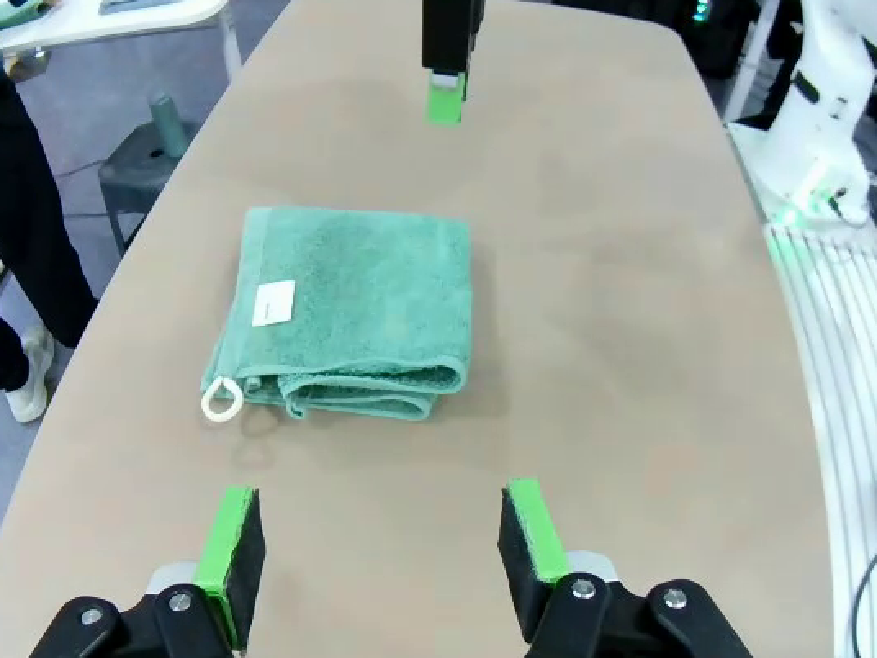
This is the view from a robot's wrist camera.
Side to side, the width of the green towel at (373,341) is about 0.17m.
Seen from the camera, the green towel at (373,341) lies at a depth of 0.40m.
